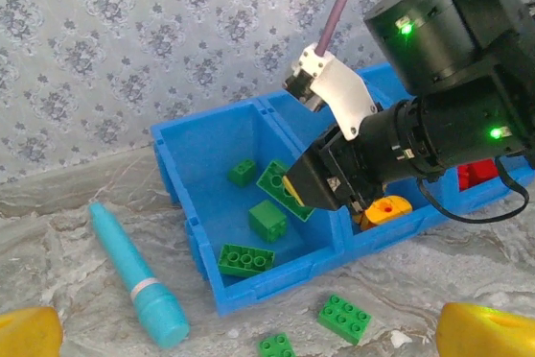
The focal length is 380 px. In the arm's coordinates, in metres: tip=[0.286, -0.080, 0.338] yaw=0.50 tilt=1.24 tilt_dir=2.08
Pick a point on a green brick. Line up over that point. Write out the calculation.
Green brick: at (339, 316)
Where the gripper would land: below the picture
Gap right in the picture ≈ 0.089 m
Gap up in the picture ≈ 0.145 m
Picture right, in the arm's axes = (cos(yaw), sin(yaw)) = (cos(0.50), sin(0.50)) = (0.878, 0.479)
Picture up, in the arm's axes = (-sin(yaw), cos(yaw)) = (-0.479, 0.878)
Move = gap right × picture right + gap up × picture up = 0.089 × (0.878, 0.479) + 0.145 × (-0.479, 0.878) = (0.009, 0.170) m
New position = tip + move = (0.286, -0.080) + (0.009, 0.170) = (0.295, 0.090) m
Distance to move = √(0.009² + 0.170²) = 0.170 m
Lined up before the move (within 0.02 m)? 0.170 ≥ 0.02, so no
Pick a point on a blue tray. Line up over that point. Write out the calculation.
Blue tray: at (263, 129)
Where the gripper would land: below the picture
Gap right in the picture ≈ 0.014 m
Gap up in the picture ≈ 0.370 m
Picture right, in the arm's axes = (cos(yaw), sin(yaw)) = (cos(0.50), sin(0.50)) = (0.878, 0.479)
Picture up, in the arm's axes = (-sin(yaw), cos(yaw)) = (-0.479, 0.878)
Move = gap right × picture right + gap up × picture up = 0.014 × (0.878, 0.479) + 0.370 × (-0.479, 0.878) = (-0.165, 0.332) m
New position = tip + move = (0.286, -0.080) + (-0.165, 0.332) = (0.121, 0.252) m
Distance to move = √((-0.165)² + 0.332²) = 0.371 m
Lined up before the move (within 0.02 m)? 0.371 ≥ 0.02, so no
